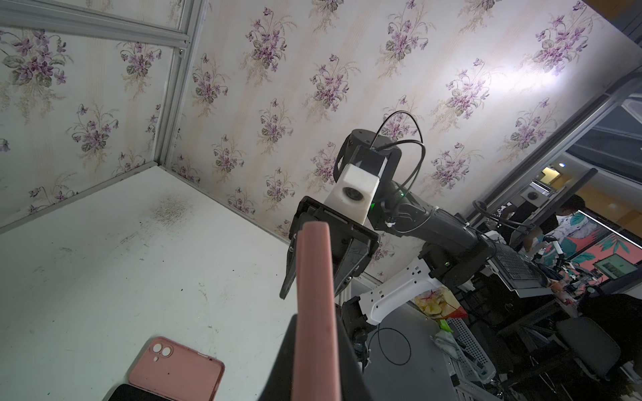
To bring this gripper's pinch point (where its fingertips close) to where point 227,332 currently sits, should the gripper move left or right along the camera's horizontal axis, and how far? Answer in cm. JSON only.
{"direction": "left", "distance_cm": 20.4}

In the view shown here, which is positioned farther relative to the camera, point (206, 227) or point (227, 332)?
point (206, 227)

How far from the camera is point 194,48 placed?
0.671 m

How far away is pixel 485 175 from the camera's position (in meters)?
0.716

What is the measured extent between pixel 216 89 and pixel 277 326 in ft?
2.257

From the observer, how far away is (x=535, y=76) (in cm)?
59.3

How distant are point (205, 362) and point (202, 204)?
0.446 m

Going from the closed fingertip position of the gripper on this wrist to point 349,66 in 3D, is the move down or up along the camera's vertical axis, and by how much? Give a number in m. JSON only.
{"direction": "up", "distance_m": 0.405}

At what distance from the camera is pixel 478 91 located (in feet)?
2.064

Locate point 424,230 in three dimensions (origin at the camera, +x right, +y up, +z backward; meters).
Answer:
(0.182, -0.052, -0.381)

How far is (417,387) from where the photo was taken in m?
0.678

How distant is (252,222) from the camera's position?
836 millimetres

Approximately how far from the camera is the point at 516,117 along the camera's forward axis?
0.637m

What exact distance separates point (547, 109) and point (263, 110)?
0.817 metres

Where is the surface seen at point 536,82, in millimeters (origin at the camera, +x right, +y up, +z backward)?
(584, 287, -598)

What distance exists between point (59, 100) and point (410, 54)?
2.703ft

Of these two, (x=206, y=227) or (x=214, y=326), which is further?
(x=206, y=227)

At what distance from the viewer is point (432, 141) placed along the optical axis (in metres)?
0.703

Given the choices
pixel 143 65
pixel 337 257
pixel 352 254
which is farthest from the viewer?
pixel 143 65

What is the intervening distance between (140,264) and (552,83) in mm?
1119

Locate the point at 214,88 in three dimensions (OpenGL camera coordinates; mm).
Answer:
(-324, 327, -719)

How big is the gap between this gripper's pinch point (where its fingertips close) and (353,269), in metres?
0.145

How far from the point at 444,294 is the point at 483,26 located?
828mm

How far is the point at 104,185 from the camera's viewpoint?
2.083 feet

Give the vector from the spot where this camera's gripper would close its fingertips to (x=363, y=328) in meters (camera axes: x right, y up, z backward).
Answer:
(0.116, -0.248, -0.457)

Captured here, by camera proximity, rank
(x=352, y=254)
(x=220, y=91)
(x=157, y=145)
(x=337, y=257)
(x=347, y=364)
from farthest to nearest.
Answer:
(x=157, y=145), (x=220, y=91), (x=337, y=257), (x=352, y=254), (x=347, y=364)

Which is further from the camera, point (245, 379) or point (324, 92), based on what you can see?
point (324, 92)
